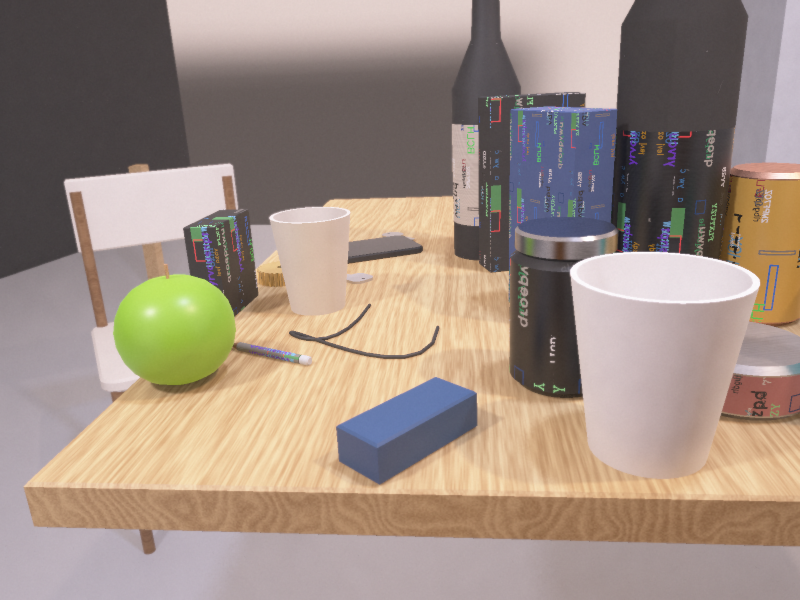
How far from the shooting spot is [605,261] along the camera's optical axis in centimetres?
37.3

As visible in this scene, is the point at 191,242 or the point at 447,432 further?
the point at 191,242

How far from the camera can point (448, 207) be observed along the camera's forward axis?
1.055 m

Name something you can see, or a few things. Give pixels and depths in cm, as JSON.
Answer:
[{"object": "jar", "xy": [550, 300], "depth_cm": 40.2}, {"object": "cup", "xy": [657, 355], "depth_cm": 30.8}]

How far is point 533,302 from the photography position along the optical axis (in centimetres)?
41.0

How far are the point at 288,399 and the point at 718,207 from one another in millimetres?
354

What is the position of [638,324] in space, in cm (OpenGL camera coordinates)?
(11.1, -1.1, -30.6)

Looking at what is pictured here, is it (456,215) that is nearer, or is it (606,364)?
(606,364)

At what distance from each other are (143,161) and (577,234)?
5.296 meters

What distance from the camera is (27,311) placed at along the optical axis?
3374mm

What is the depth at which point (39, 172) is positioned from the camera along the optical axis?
166.14 inches

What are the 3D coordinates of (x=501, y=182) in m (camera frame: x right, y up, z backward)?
(0.104, 0.120, -0.671)

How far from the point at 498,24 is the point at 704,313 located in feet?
1.626

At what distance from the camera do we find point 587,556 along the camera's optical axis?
1501mm

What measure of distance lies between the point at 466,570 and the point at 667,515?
4.106ft

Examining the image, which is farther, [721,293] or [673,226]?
[673,226]

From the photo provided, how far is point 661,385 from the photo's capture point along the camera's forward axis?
12.38 inches

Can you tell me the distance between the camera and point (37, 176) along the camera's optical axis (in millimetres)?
4207
